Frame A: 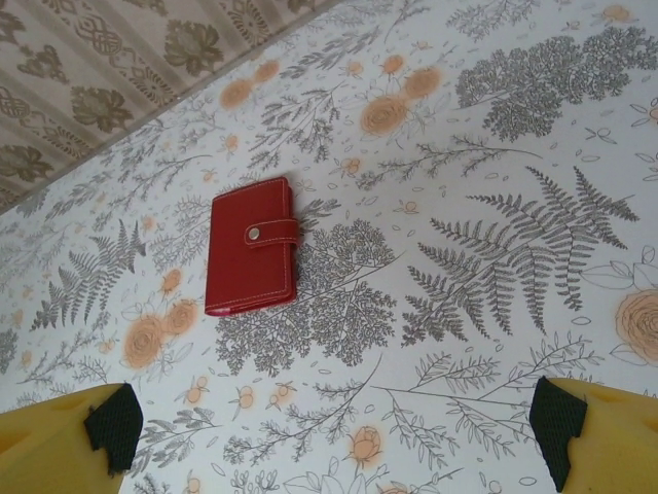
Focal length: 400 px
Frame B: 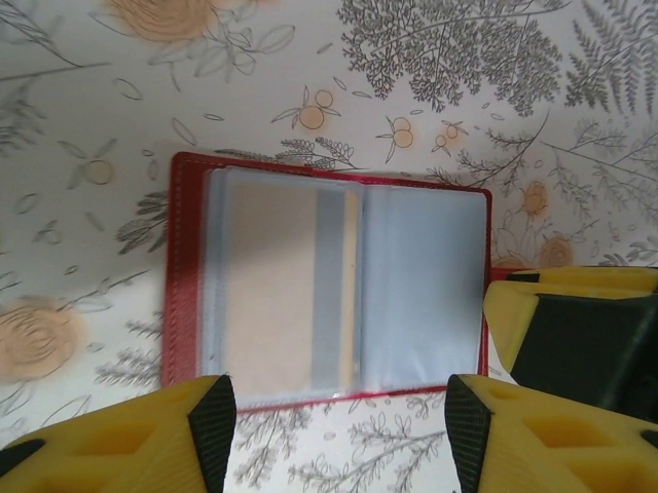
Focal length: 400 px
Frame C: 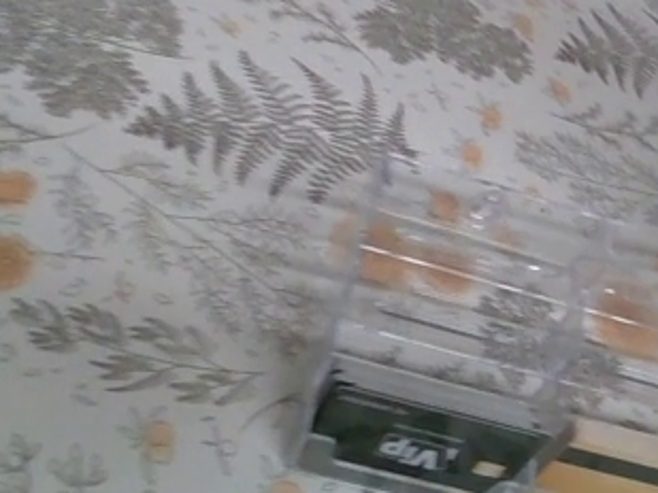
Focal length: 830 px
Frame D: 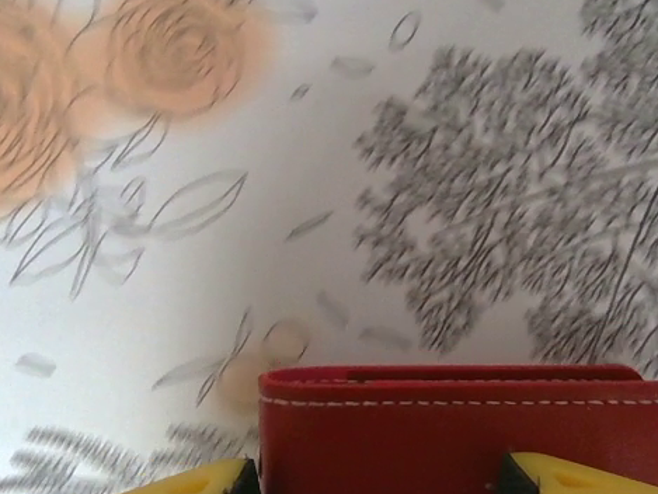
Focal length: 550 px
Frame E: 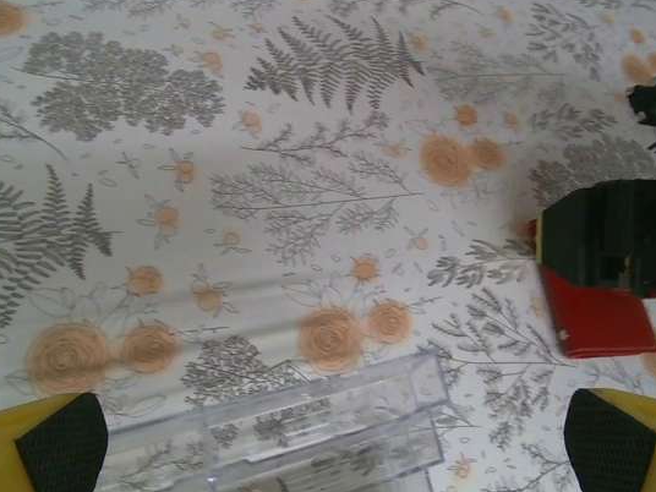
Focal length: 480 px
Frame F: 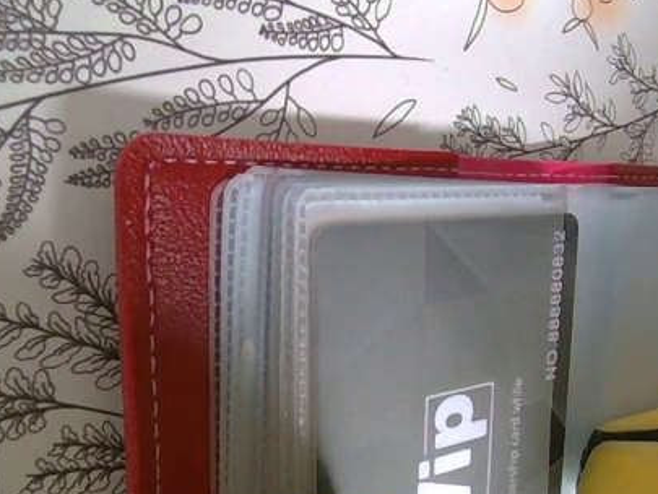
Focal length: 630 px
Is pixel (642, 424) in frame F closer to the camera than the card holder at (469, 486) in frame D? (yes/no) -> No.
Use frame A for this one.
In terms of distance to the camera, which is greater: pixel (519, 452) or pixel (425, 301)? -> Pixel (425, 301).
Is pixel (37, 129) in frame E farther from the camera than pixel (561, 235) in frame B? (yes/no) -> Yes.
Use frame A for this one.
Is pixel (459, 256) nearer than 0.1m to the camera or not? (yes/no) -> No.
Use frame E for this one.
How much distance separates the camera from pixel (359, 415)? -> 0.284m.
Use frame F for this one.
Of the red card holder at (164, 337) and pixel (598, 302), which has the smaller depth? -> The red card holder at (164, 337).
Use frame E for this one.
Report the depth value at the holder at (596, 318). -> 0.340m.
